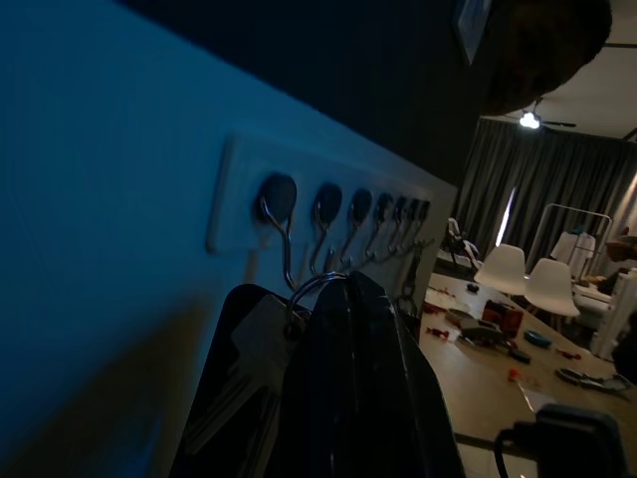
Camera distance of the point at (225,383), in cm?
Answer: 9.6 centimeters from the camera.
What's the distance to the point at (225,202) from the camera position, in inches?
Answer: About 4.4 inches.
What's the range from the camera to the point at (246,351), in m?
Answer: The camera is 0.098 meters from the point at (246,351).
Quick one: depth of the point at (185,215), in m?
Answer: I'd estimate 0.102 meters.
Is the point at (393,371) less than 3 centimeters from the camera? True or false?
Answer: False.
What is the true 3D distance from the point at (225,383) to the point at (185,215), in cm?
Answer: ~4.3 centimeters
